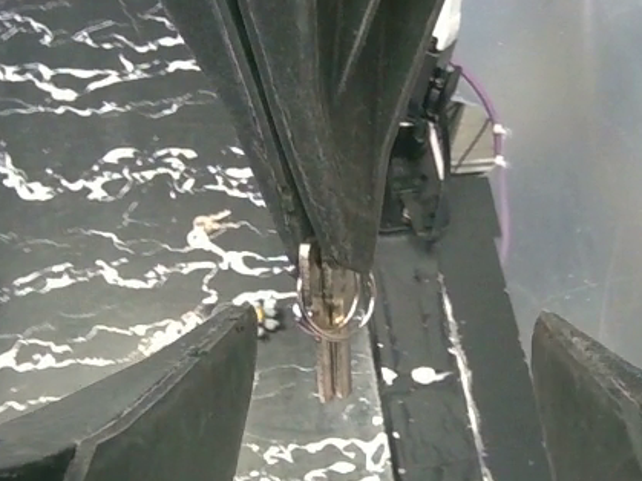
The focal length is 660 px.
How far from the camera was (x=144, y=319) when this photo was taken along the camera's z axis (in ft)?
1.769

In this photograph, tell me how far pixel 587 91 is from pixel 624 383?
0.639m

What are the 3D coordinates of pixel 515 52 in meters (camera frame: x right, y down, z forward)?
(0.208, -0.199, 0.685)

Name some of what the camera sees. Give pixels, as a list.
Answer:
- key ring (334, 302)

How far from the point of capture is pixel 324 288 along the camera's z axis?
0.146 meters

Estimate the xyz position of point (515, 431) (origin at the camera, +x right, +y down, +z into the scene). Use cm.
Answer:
(15.1, 14.7, 49.5)

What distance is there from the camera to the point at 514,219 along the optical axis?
58.6 centimetres

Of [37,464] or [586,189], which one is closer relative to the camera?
[37,464]

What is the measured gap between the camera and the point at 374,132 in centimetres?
15.2

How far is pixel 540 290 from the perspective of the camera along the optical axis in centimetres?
55.3

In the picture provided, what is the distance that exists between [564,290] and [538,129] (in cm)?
17.5

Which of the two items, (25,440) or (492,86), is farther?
(492,86)

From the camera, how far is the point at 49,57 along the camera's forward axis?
66.7 cm

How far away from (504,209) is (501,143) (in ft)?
0.245

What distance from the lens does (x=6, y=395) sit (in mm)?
511

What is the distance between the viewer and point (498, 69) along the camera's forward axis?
2.209ft

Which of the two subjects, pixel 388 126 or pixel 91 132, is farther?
pixel 91 132

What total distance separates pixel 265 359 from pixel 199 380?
0.414 meters
